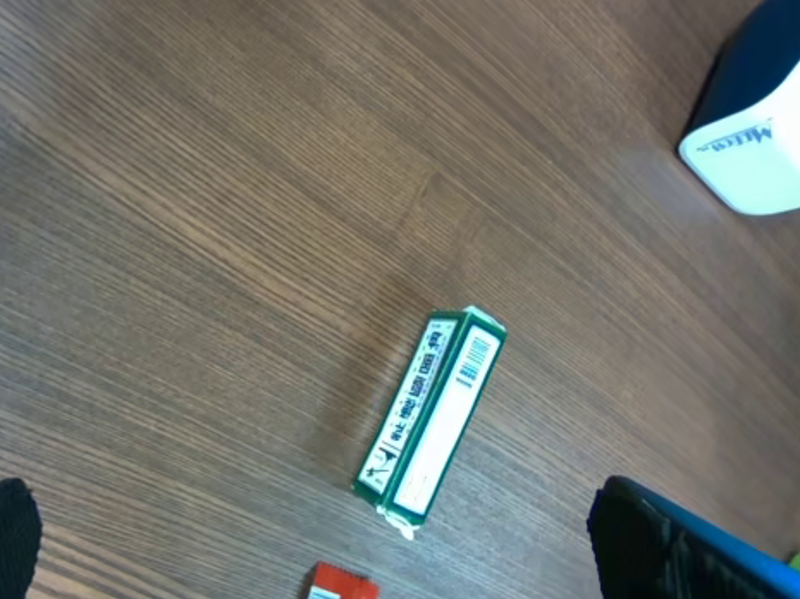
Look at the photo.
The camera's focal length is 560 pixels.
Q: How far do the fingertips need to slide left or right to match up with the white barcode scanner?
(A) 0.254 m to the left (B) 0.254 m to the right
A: B
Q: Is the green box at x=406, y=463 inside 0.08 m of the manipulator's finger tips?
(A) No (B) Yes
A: A
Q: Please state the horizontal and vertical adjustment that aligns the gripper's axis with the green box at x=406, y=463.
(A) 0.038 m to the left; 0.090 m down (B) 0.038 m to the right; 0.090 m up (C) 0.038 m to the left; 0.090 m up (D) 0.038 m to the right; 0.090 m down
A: D
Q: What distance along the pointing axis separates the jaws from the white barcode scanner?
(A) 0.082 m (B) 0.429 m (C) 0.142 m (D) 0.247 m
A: D
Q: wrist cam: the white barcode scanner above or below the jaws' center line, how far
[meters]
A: 0.019 m up
